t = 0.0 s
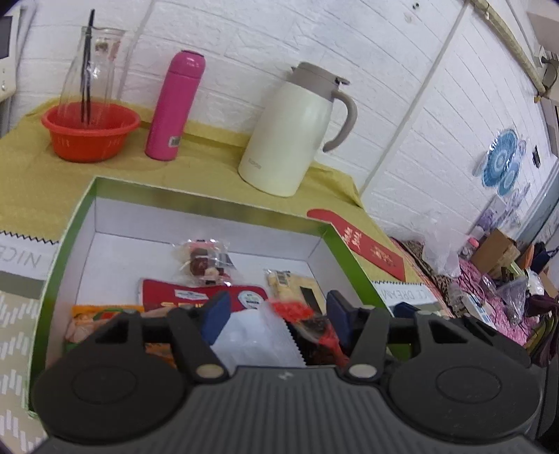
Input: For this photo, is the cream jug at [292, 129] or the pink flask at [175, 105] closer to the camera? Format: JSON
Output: {"result": "pink flask"}
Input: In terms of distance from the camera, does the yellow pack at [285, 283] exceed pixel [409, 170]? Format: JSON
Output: {"result": false}
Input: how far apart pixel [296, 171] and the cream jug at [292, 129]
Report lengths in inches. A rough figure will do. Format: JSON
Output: {"result_in": 3}
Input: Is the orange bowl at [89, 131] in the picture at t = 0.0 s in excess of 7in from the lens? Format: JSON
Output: {"result": true}
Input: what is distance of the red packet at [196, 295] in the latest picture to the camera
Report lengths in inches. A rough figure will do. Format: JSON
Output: {"result_in": 9}
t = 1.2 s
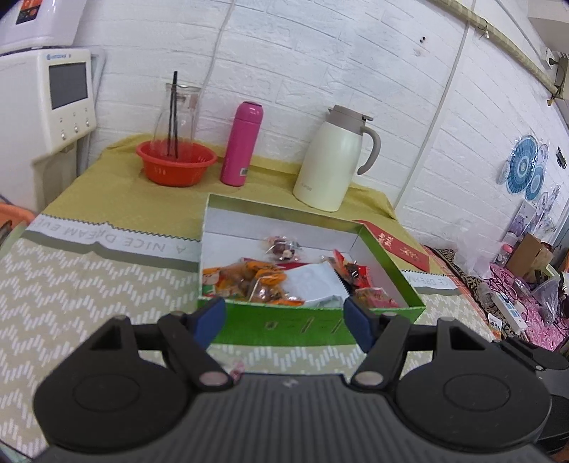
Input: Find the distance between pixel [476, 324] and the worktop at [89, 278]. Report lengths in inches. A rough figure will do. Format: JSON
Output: {"result_in": 26}
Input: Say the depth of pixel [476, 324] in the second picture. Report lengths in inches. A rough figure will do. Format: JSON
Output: {"result_in": 17}
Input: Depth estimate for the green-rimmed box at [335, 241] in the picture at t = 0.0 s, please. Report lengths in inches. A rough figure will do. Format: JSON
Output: {"result_in": 12}
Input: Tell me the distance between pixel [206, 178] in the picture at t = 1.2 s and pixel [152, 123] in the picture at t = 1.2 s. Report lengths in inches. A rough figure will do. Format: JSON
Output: {"result_in": 8}
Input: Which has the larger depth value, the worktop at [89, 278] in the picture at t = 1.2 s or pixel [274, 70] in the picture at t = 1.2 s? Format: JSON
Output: {"result": "pixel [274, 70] in the picture at t = 1.2 s"}
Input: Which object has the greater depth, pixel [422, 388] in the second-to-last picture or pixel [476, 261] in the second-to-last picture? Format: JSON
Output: {"result": "pixel [476, 261] in the second-to-last picture"}
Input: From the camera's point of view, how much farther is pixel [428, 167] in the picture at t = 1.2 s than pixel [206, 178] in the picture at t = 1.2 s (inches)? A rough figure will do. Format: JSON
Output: {"result_in": 8}
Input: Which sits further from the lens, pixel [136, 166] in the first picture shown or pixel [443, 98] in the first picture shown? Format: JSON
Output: {"result": "pixel [443, 98] in the first picture shown"}
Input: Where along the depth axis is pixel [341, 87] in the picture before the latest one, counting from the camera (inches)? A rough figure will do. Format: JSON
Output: {"result_in": 21}
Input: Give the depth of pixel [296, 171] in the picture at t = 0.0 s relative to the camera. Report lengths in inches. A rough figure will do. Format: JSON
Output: {"result_in": 19}
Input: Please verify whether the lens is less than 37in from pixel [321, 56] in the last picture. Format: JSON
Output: {"result": true}
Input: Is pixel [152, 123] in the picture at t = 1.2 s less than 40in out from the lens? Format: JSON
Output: {"result": true}
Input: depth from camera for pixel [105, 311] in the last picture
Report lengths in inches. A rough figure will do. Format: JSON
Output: {"result_in": 9}
